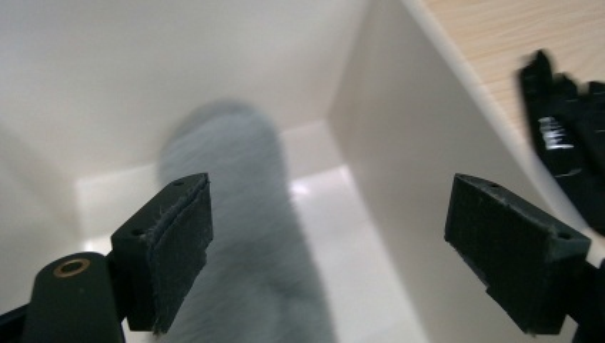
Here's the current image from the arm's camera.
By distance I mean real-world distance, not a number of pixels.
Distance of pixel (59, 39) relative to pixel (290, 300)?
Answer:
around 216 mm
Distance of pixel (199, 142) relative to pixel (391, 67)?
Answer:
around 155 mm
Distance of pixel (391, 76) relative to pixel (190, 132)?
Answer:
around 158 mm
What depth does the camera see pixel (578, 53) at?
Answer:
around 378 mm
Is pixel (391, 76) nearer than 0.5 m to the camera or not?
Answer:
yes
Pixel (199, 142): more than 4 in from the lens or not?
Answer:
yes
